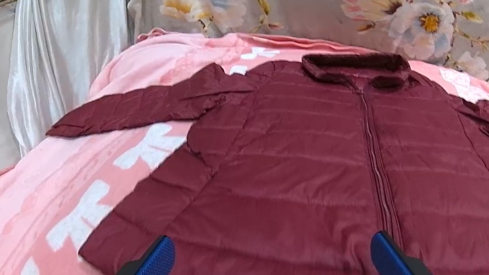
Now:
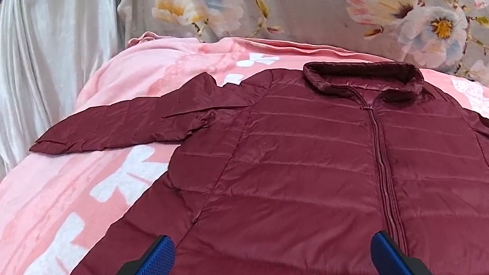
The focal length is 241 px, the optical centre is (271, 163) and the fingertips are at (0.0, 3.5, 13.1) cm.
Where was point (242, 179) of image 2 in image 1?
[252, 143]
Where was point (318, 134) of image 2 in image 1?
[315, 111]
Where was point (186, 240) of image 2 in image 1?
[208, 188]
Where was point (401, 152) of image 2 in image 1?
[387, 125]
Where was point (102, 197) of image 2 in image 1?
[126, 165]
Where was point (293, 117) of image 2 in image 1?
[293, 99]
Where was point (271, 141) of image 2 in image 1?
[275, 116]
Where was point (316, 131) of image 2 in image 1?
[314, 109]
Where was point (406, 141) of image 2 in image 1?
[392, 117]
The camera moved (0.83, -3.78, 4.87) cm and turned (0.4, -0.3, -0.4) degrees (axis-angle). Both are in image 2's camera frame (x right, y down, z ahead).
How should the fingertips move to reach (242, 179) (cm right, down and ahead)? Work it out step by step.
Match in image 1: (252, 143)
Lens distortion: small
Without the rotation = (252, 143) rotated by (-0.4, 0.3, 0.4) degrees = (253, 145)
Parallax in y = 145 - 179 = -34 px
Pixels from centre = 145 - 163 = -18 px
Depth = (focal length * move down - pixels from centre * move ahead) / parallax = (241 * (-3.78) - (-18) * 4.87) / (-34) = (-910.98 - (-87.66)) / (-34) = -823.32 / (-34) = 24.2 cm
Right of the camera = (x - centre x) * depth / focal length = (242 - 271) * 24.2 / 241 = -2.9 cm
Down from the camera = (y - centre y) * depth / focal length = (179 - 163) * 24.2 / 241 = 1.6 cm
Offset = (right, down, depth) - fingertips = (-2.9, 1.6, 24.2) - (0.0, 3.5, 13.1) = (-2.9, -1.9, 11.1) cm
Is that point where the fingertips would close? no
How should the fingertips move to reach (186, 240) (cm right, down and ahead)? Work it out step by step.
Match in image 1: (208, 188)
Lens distortion: too large to triangulate
Depth ~ 18.0 cm
Right of the camera ~ -6.9 cm
Down from the camera ~ 6.3 cm
Offset = (right, down, depth) - fingertips = (-6.9, 6.3, 18.0) - (0.0, 3.5, 13.1) = (-6.9, 2.8, 4.9) cm
Is that point where the fingertips would close? no
